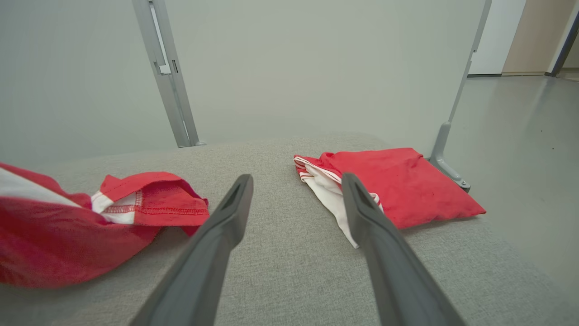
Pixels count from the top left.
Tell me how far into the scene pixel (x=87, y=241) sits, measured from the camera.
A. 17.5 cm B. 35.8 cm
A. 17.5 cm
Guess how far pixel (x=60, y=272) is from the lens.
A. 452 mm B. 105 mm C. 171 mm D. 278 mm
C. 171 mm
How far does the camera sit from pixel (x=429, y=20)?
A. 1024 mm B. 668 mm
B. 668 mm
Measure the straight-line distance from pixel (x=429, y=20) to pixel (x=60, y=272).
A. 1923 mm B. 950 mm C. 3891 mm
B. 950 mm
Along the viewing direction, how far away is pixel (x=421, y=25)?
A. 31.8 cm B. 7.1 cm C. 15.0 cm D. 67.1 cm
D. 67.1 cm
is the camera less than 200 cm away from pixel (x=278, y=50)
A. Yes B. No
A. Yes
